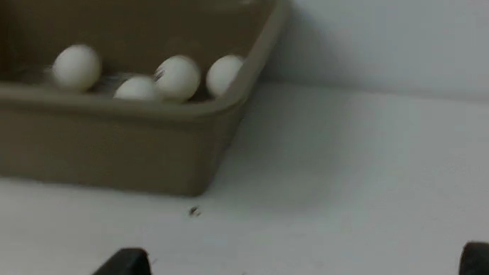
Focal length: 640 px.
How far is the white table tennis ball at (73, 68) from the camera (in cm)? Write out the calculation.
True size ≈ 4.2 cm
Opposite edges: (52, 68), (100, 68)
Size in pixels = 100 − 52 = 48 px
Distance from the camera = focal length × true size / size in pixels = 640 × 4.2 / 48 = 56.0 cm
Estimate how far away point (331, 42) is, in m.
0.62
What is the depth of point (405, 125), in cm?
57.2
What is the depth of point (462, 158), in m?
0.53
